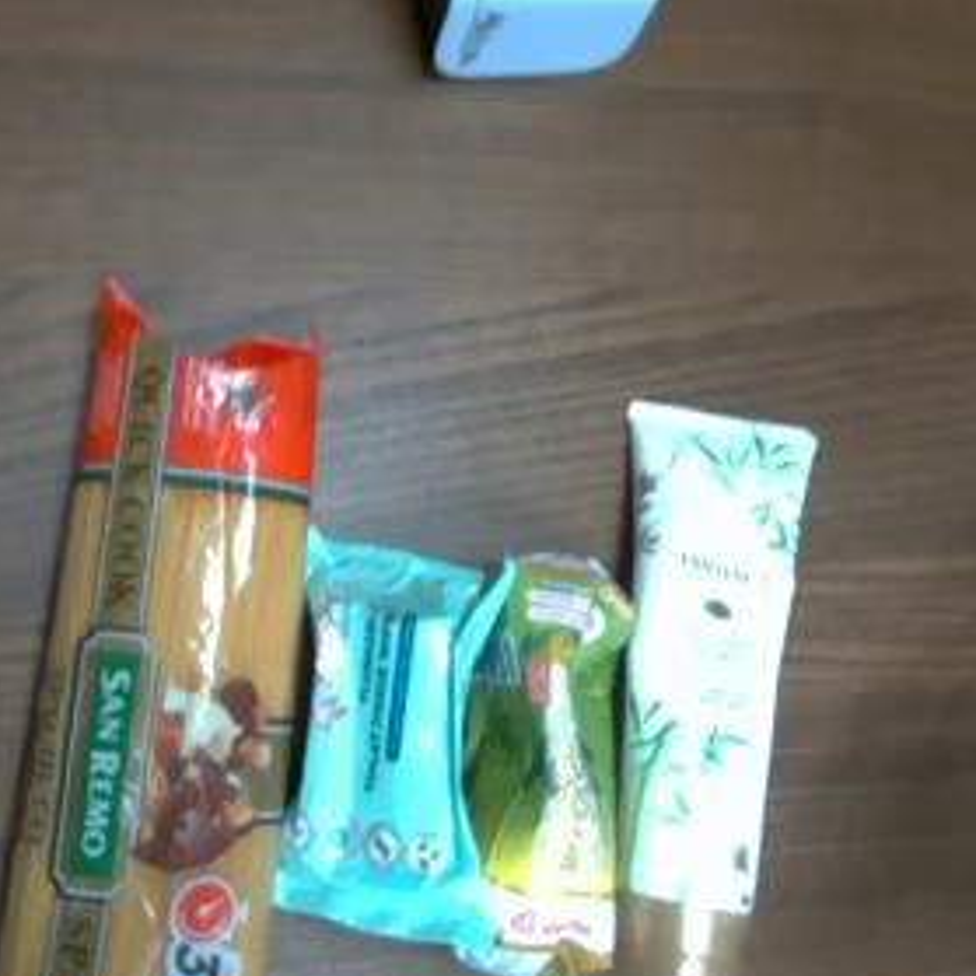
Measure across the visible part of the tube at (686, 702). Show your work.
Actual size ≈ 20.7 cm
Endpoints: (649, 975), (725, 417)
Size in pixels = √((725 − 649)² + (975 − 417)²) = 563 px
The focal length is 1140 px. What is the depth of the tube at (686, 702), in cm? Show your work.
Distance = focal length × actual size ÷ size in pixels = 1140 × 20.7 ÷ 563 = 41.9 cm
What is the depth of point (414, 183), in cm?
46.2
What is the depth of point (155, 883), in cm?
34.4
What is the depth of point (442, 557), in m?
0.43
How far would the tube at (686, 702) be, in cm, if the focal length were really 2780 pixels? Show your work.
Distance = focal length × actual size ÷ size in pixels = 2780 × 20.7 ÷ 563 = 102.2 cm
